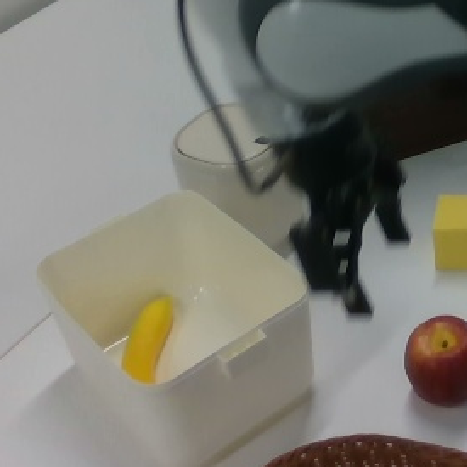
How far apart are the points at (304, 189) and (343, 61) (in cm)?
20.6
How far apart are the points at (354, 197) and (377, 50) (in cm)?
22.9
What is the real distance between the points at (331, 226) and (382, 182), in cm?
7.2
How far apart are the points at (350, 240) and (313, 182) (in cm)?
5.7
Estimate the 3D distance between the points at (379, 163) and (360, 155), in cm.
9.8
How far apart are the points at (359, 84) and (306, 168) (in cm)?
17.5
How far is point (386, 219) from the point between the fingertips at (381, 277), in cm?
5.0
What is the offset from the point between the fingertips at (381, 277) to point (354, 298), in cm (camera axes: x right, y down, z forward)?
-2.0, 0.6, -5.6
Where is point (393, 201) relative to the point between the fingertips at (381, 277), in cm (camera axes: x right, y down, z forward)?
1.0, -6.2, 0.4
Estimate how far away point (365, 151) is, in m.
0.760
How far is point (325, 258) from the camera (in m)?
0.744
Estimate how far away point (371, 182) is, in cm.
79.8
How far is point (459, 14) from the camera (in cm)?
55.9
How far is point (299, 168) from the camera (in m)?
0.747
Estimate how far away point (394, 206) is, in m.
0.855
